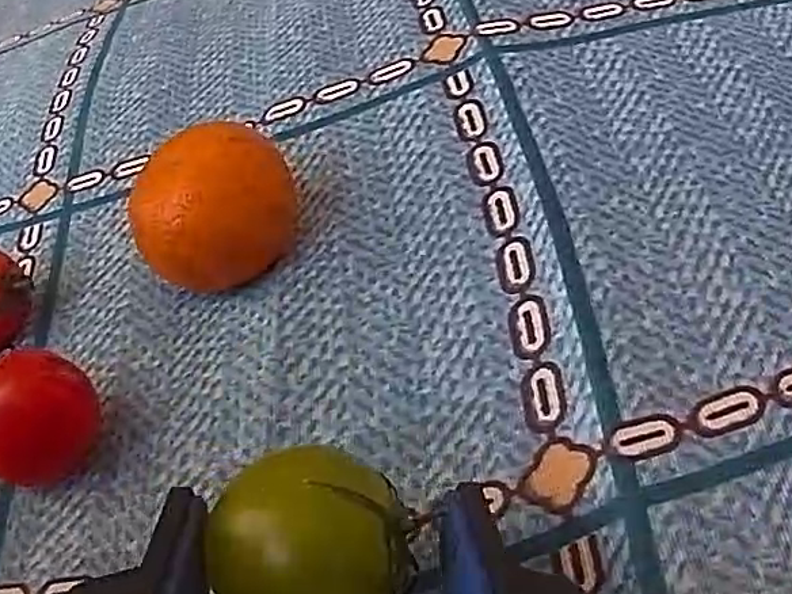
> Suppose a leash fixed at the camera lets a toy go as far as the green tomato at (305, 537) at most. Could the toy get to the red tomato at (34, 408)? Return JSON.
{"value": "no"}
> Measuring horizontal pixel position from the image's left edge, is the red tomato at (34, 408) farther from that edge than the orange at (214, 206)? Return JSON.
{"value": "no"}
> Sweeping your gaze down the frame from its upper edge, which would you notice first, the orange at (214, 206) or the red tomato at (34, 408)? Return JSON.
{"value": "the orange"}
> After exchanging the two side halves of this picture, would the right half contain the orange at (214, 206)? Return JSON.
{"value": "yes"}
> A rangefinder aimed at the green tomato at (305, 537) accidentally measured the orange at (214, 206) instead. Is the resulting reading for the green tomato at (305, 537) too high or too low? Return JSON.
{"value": "too high"}
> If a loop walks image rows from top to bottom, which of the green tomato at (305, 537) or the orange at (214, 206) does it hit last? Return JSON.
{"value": "the green tomato"}
